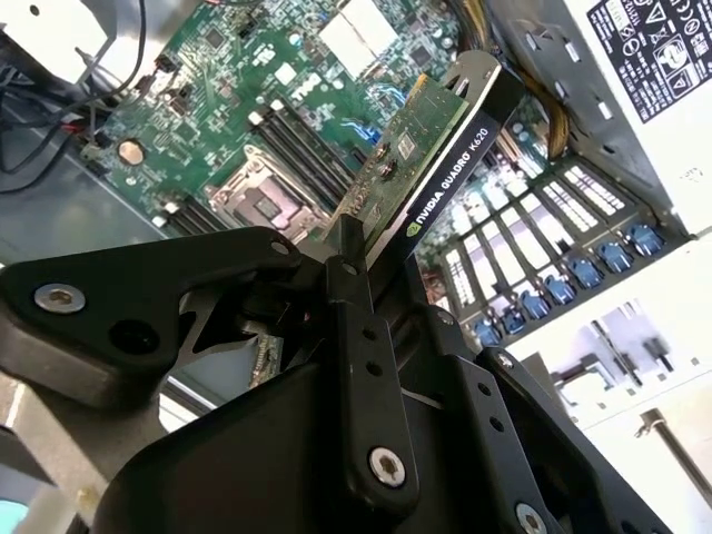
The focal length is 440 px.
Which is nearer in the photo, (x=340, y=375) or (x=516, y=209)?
(x=340, y=375)

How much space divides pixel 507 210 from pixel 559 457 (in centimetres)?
33.2

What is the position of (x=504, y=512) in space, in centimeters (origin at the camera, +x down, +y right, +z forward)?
(3.6, 2.2, 6.3)

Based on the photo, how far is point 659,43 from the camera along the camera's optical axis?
202 millimetres

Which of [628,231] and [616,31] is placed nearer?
[616,31]

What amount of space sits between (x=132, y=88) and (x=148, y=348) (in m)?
0.35

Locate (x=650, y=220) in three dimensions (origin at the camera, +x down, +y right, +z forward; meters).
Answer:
(-0.030, 0.195, 0.288)

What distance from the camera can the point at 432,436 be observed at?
81mm

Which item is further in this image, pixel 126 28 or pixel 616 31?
pixel 126 28

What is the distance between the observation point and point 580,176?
35.3cm

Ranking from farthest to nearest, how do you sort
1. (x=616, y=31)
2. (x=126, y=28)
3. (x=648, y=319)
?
1. (x=648, y=319)
2. (x=126, y=28)
3. (x=616, y=31)

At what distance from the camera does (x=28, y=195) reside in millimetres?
320

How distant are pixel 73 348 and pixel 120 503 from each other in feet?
0.07

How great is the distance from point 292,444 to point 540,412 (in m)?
0.06

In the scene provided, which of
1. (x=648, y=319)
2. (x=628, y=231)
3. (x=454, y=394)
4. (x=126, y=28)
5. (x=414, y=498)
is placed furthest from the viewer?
(x=648, y=319)

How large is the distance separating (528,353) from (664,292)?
28.6cm

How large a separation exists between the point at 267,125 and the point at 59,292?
320mm

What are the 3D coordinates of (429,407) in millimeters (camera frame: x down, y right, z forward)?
(28, 15, 87)

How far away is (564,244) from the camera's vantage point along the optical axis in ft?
1.04

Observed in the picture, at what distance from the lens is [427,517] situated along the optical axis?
6.5 cm

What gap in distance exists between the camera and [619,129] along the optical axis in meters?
0.24

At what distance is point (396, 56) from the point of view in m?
0.34

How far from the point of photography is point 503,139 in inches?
14.04
